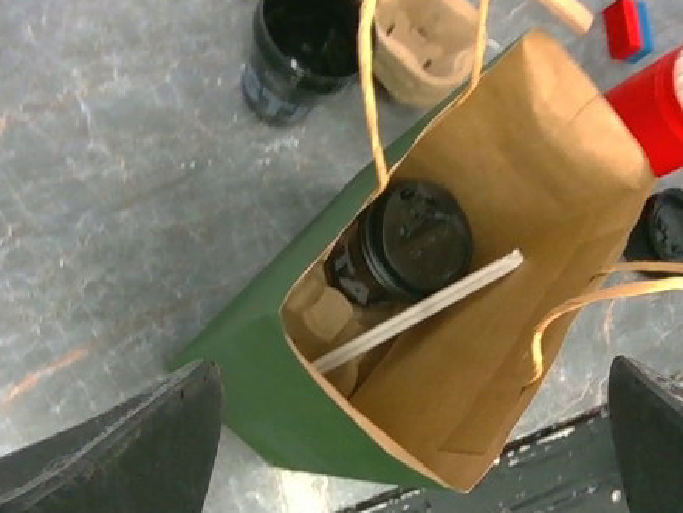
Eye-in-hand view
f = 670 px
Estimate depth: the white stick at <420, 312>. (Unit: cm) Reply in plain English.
Along the camera's viewing axis, the white stick at <420, 312> is 41.8 centimeters out.
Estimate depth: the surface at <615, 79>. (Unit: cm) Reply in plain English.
Along the camera's viewing axis, the surface at <615, 79> is 75.7 centimeters out.
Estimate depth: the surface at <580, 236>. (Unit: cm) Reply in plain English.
Along the camera's viewing axis, the surface at <580, 236> is 38.2 centimeters out.
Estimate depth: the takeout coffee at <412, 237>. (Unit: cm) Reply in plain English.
Along the camera's viewing axis, the takeout coffee at <412, 237> is 45.8 centimeters out.
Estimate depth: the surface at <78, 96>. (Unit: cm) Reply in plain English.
Along the camera's viewing axis, the surface at <78, 96> is 52.6 centimeters out.
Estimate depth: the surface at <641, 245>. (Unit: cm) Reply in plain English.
Along the camera's viewing axis, the surface at <641, 245> is 65.9 centimeters out.
